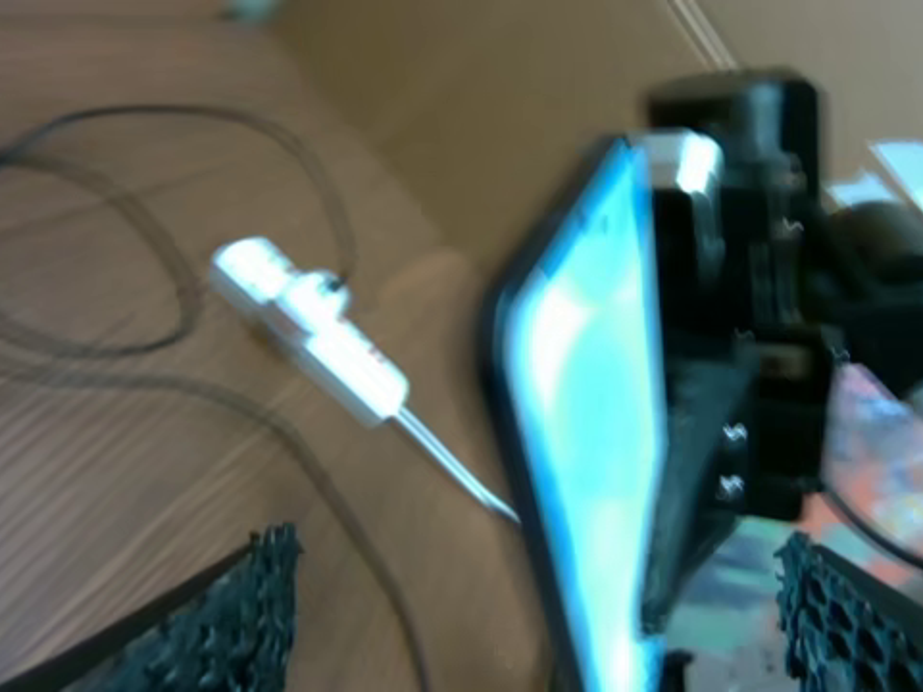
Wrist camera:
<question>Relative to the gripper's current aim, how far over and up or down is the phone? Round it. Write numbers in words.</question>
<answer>zero centimetres to the right; three centimetres up</answer>
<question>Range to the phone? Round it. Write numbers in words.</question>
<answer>ten centimetres</answer>
